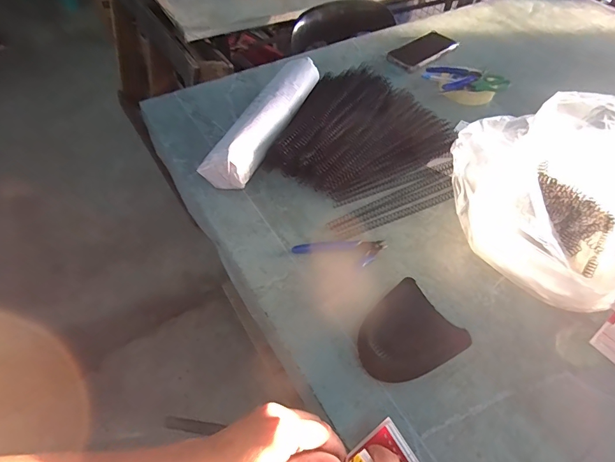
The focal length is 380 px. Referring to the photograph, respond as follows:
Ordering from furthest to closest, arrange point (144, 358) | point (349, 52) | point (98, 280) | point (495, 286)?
point (98, 280), point (144, 358), point (349, 52), point (495, 286)

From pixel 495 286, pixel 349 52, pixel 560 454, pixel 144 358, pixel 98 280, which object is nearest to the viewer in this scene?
pixel 560 454

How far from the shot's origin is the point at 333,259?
1.616 feet

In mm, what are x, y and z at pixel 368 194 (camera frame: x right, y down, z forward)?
(93, -55, 571)

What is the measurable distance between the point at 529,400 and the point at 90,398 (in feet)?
4.553

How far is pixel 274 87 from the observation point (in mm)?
663

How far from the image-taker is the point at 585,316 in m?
0.445

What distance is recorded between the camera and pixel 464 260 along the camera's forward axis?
1.644 ft

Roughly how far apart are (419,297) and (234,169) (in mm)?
305

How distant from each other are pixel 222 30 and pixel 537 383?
128.0cm

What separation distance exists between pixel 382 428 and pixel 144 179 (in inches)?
64.74

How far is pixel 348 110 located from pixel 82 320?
1.347 metres

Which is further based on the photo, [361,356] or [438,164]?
[438,164]

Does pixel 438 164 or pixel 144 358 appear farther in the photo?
pixel 144 358

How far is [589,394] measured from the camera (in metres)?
0.387

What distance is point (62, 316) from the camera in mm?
1451

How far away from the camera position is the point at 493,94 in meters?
0.740

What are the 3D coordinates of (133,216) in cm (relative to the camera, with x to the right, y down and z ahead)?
(-78.7, -6.6, 175.5)

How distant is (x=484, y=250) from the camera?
480 mm

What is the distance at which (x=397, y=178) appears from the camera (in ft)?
1.922

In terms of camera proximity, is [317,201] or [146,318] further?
[146,318]

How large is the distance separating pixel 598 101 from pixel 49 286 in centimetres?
175.7

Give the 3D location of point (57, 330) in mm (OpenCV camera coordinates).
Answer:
(-903, 361, 1414)
